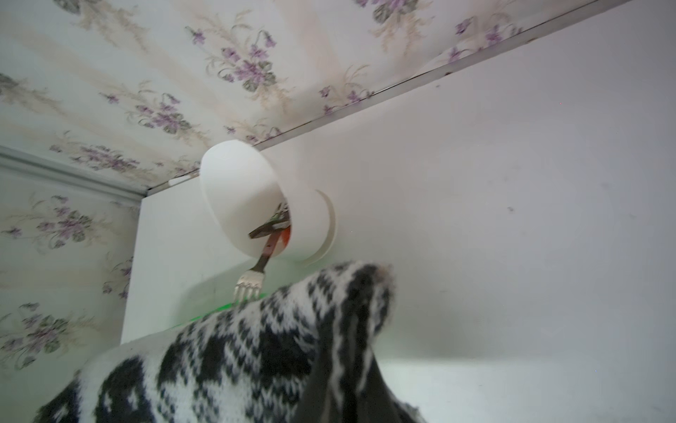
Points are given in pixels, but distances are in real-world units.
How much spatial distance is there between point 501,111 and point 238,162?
35.1cm

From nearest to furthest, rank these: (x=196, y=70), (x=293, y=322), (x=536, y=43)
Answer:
(x=293, y=322) → (x=536, y=43) → (x=196, y=70)

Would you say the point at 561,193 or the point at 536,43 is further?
the point at 536,43

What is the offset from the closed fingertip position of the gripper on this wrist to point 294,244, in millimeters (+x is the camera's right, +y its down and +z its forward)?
(-55, -13, 192)

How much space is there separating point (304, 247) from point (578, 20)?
1.546 ft

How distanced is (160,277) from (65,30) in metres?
0.415

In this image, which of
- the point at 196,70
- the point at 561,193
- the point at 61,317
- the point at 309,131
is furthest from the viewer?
the point at 61,317

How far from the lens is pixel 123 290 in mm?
609

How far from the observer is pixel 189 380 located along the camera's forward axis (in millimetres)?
106

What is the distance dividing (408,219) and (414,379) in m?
0.187

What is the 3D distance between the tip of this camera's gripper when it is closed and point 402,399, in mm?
264

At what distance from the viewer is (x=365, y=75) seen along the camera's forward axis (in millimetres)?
401

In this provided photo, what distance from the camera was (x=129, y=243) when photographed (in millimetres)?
637

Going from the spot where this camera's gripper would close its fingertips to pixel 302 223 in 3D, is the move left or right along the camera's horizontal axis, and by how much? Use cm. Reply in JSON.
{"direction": "left", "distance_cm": 4.6}

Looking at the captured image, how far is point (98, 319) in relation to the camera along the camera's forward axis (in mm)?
561

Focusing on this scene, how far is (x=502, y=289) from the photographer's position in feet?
0.907

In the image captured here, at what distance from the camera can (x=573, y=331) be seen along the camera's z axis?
0.803 ft

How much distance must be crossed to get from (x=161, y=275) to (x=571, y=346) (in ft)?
2.257

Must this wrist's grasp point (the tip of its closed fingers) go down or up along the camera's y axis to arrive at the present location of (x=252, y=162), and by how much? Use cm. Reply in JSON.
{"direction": "up", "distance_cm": 10.2}

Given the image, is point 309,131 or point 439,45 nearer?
point 439,45

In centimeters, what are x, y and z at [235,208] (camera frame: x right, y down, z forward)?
(-13.9, -0.2, 31.5)

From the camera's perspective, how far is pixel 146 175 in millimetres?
602

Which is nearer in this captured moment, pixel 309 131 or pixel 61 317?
pixel 309 131

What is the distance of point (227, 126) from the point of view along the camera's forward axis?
0.477m

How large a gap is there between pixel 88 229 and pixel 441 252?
79.0cm

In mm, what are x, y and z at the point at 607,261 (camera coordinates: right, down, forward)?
(280, 50, 247)

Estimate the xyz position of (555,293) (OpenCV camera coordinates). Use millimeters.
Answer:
(235, 84, 257)
